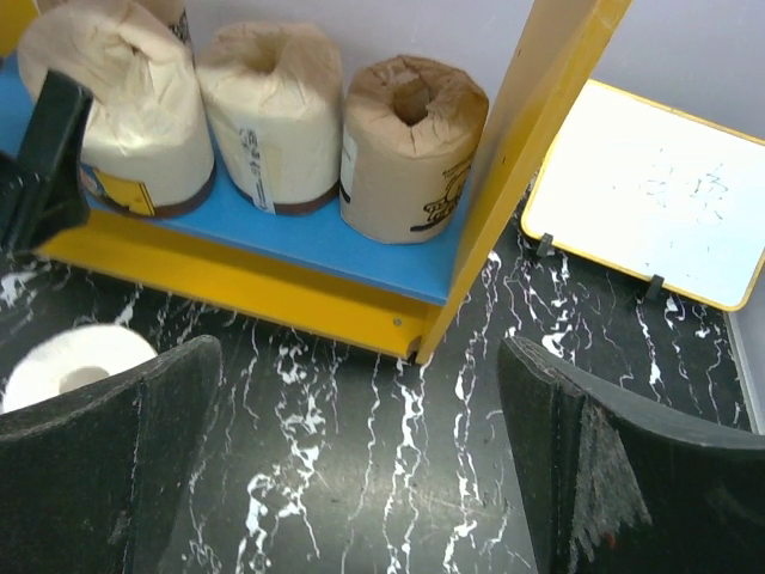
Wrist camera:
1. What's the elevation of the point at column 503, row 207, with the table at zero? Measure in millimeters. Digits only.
265
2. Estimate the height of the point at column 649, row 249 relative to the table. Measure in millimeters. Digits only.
46
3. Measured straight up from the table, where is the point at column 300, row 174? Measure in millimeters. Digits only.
197
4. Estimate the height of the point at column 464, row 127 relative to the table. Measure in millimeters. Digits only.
266
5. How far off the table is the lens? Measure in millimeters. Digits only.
479
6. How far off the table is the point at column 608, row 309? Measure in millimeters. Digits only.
0
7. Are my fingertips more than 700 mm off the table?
No.
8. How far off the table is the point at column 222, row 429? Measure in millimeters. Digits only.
0
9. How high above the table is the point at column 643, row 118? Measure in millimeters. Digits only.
130
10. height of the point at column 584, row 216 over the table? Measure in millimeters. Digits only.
53
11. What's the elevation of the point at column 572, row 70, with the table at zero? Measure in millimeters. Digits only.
360
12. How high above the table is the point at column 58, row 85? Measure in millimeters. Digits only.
309
